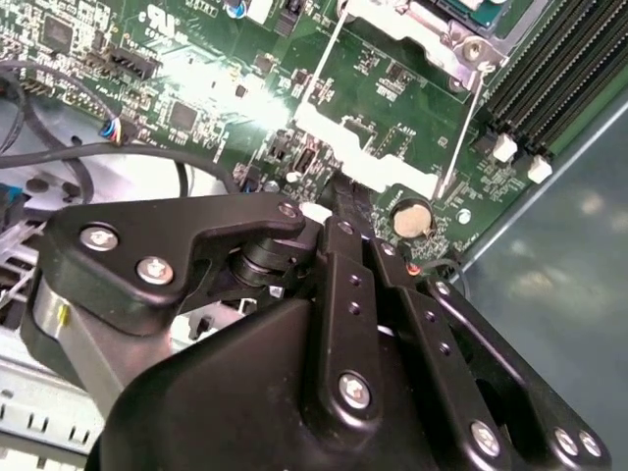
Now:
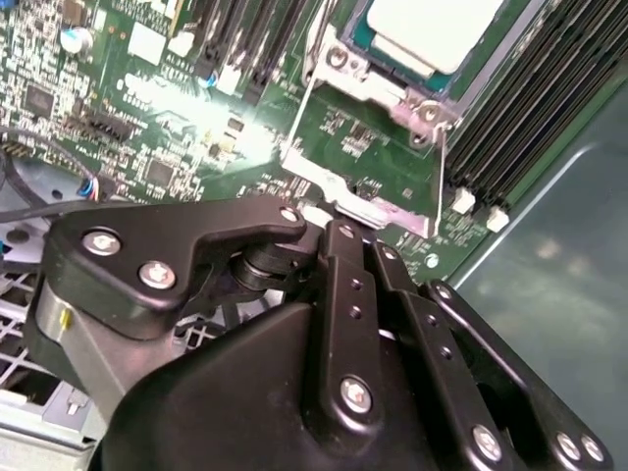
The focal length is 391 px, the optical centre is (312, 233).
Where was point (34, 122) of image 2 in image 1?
[53, 58]
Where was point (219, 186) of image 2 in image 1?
[244, 131]
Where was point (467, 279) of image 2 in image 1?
[499, 238]
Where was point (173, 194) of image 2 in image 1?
[196, 140]
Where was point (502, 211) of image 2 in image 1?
[545, 161]
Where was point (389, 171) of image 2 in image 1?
[424, 116]
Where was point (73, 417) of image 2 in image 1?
hidden
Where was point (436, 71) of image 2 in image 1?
[484, 0]
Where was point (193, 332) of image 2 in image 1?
hidden
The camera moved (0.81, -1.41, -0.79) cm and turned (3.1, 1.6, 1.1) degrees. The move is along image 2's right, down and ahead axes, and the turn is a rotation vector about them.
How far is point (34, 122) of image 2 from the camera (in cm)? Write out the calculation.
In image 1: (53, 58)
Lens distortion: small
Corrected for the turn = (53, 58) rotated by (-3.1, -1.6, -1.1) degrees = (40, 85)
Parallax in y = 85 - 122 = -37 px
Pixels from centre = 85 - 233 = -148 px
Depth = (focal length * move down - pixels from centre * move ahead) / parallax = (391 * (-1.41) - (-148) * (-0.79)) / (-37) = (-551.31 - 116.92) / (-37) = -668.23 / (-37) = 18.1 cm
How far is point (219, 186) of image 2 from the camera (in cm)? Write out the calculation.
In image 1: (244, 131)
Lens distortion: small
Corrected for the turn = (244, 131) rotated by (-3.1, -1.6, -1.1) degrees = (232, 154)
Parallax in y = 154 - 186 = -32 px
Pixels from centre = 154 - 233 = -79 px
Depth = (focal length * move down - pixels from centre * move ahead) / parallax = (391 * (-1.41) - (-79) * (-0.79)) / (-32) = (-551.31 - 62.41) / (-32) = -613.72 / (-32) = 19.2 cm
